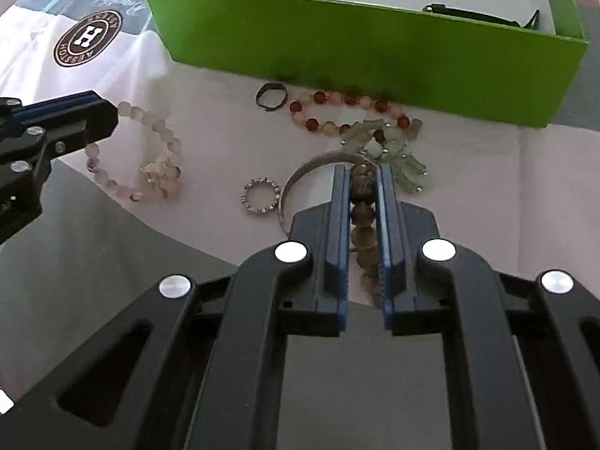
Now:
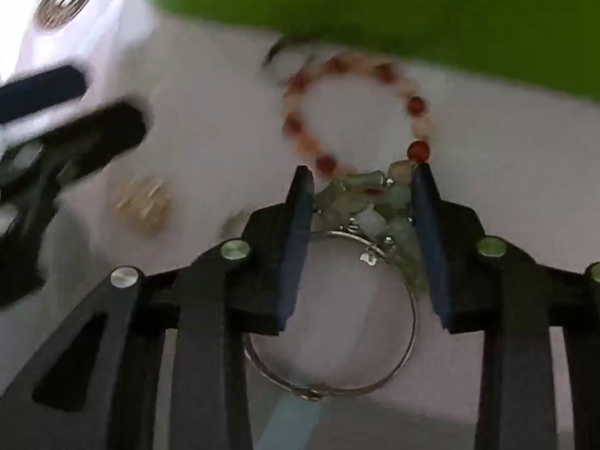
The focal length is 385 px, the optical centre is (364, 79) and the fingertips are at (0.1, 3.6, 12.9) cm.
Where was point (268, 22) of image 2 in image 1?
[255, 70]
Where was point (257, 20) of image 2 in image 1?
[246, 69]
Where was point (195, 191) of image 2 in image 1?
[206, 181]
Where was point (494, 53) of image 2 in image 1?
[403, 87]
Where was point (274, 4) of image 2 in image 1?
[259, 58]
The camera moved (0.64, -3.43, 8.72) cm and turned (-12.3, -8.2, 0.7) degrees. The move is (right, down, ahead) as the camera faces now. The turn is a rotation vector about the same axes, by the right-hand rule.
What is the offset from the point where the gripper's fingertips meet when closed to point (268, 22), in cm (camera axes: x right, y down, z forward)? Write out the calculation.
In image 1: (255, 70)
Lens distortion: small
Corrected for the turn = (255, 70) rotated by (12.3, 8.2, -0.7) degrees = (310, -12)
Disparity in x = 310 - 268 = 42 px
Pixels from centre = 310 - 364 = -54 px
Depth = (focal length · move right - pixels from centre · move ahead) / disparity = (385 · 0.64 - (-54) · 8.72) / 42 = (246.4 - (-470.88)) / 42 = 717.28 / 42 = 17.1 cm
Right of the camera ≈ -4.4 cm
Down from the camera ≈ -2.6 cm
From the fingertips = (right, down, depth) - fingertips = (-4.4, -2.6, 17.1) - (0.1, 3.6, 12.9) = (-4.5, -6.2, 4.2) cm
Would the fingertips close on that exact spot? no
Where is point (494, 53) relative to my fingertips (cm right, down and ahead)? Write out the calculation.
In image 1: (403, 87)
Lens distortion: small
Corrected for the turn = (403, 87) rotated by (12.3, 8.2, -0.7) degrees = (461, 2)
Disparity in y = 2 - 53 = -51 px
Pixels from centre = 2 - 79 = -77 px
Depth = (focal length · move down - pixels from centre · move ahead) / disparity = (385 · (-3.43) - (-77) · 8.72) / (-51) = (-1320.55 - (-671.44)) / (-51) = -649.11 / (-51) = 12.7 cm
Right of the camera ≈ 4.5 cm
Down from the camera ≈ -0.9 cm
From the fingertips = (right, down, depth) - fingertips = (4.5, -0.9, 12.7) - (0.1, 3.6, 12.9) = (4.4, -4.5, -0.2) cm
Would the fingertips close on that exact spot? no
